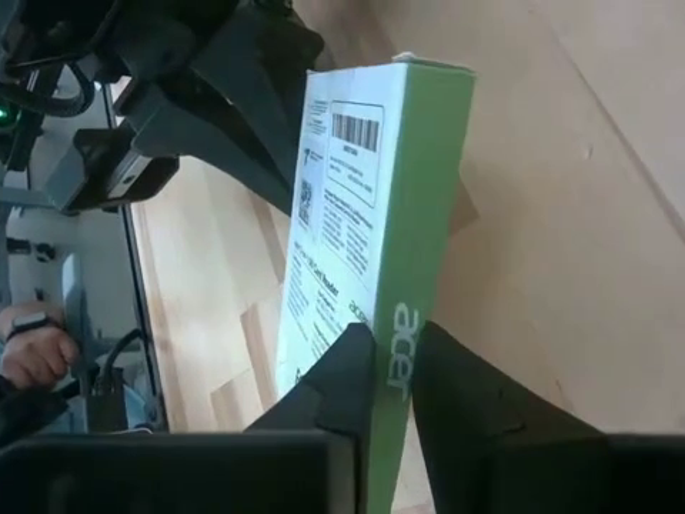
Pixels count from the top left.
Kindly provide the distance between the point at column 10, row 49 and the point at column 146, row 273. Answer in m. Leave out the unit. 0.193
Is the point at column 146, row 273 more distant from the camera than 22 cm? yes
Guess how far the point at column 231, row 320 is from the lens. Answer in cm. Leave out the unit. 23.9
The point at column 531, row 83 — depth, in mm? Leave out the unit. 135
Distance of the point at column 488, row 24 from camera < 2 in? no
